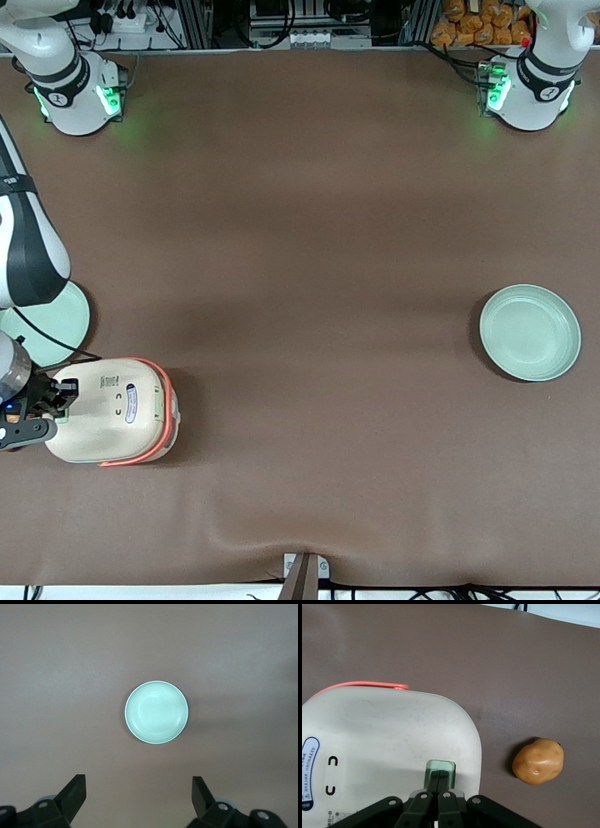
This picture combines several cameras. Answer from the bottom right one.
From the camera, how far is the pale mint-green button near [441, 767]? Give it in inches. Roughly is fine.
6
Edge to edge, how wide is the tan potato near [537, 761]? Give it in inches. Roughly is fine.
4
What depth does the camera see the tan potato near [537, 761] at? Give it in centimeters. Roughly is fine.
29
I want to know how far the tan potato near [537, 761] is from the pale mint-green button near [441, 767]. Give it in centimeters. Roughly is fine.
20
